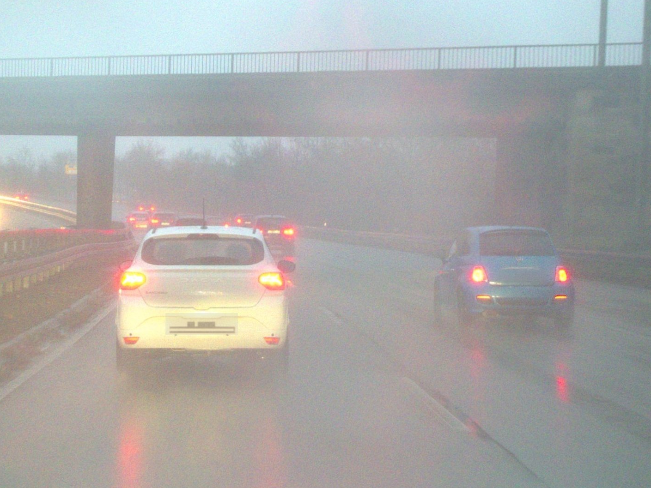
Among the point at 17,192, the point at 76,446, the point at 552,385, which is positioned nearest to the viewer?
the point at 17,192

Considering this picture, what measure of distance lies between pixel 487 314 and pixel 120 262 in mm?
7921

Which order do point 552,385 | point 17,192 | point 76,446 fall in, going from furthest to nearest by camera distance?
point 552,385 → point 76,446 → point 17,192

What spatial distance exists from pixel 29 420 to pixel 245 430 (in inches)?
103

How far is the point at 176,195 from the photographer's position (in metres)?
14.5

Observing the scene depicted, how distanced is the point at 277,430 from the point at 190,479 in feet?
3.03

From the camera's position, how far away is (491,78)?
50.2 m

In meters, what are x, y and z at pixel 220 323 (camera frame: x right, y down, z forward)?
(-0.96, 0.72, 14.48)

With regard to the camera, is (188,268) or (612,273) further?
(612,273)

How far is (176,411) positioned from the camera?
1443 cm

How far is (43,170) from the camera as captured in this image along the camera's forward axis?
12.4 meters

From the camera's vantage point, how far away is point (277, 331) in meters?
14.6

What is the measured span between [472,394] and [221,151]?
8.03m

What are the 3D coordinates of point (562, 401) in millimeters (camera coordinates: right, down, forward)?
(3175, 2106, 21279)

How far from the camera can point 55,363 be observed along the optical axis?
47.1 feet

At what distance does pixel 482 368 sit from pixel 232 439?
753 centimetres

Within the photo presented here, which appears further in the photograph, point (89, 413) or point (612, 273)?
point (612, 273)

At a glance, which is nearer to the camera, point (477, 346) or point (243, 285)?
point (243, 285)

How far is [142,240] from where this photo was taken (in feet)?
47.4

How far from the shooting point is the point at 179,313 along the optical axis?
570 inches

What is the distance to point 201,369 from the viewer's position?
14.5 metres

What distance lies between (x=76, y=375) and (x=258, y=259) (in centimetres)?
198

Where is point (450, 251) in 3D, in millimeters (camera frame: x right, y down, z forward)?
(1695, 100, 21461)
